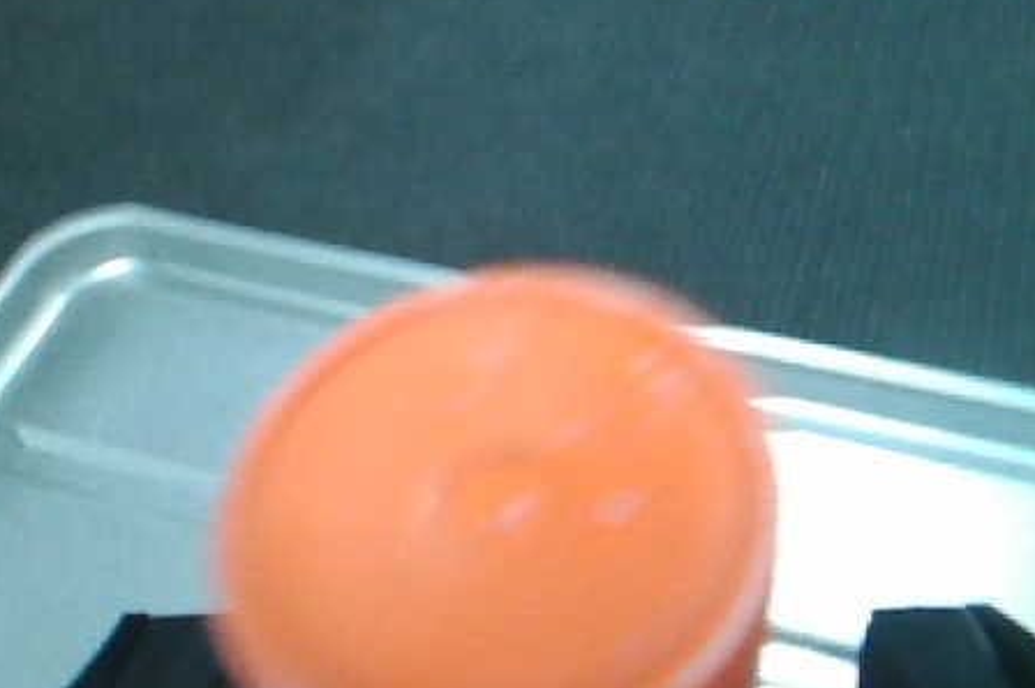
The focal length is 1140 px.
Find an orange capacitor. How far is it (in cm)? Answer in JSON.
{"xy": [497, 527], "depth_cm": 8.9}
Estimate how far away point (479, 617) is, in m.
0.085
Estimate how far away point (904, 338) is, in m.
0.200
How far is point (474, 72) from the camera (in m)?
0.246
